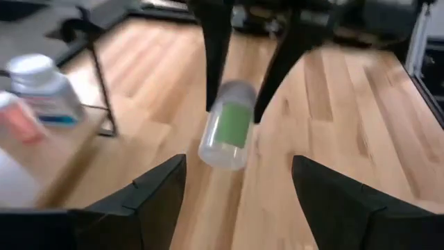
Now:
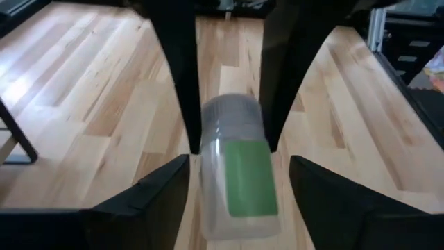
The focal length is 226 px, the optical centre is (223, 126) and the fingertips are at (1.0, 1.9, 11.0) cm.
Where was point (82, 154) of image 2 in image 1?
[148, 135]
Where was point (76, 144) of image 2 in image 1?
[143, 127]
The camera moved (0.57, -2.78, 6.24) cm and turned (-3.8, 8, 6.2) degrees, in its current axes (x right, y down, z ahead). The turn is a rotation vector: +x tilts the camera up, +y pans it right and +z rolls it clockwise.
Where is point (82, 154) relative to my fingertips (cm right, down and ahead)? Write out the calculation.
In image 1: (148, 135)
Lens distortion: small
Without the rotation = (148, 135) rotated by (3.8, -8, -6.2) degrees = (112, 130)
Disparity in x = 112 − 82 = 30 px
Pixels from centre = 112 − 223 = -111 px
Depth = (focal length × move right − pixels from centre × move ahead) / disparity = (226 × 0.57 − (-111) × 6.24) / 30 = (128.82 − (-692.64)) / 30 = 821.46 / 30 = 27.4 cm
Right of the camera ≈ -17.3 cm
Down from the camera ≈ 3.4 cm
Offset = (right, down, depth) − fingertips = (-17.3, 3.4, 27.4) − (1.0, 1.9, 11.0) = (-18.3, 1.5, 16.4) cm
Between the fingers? no
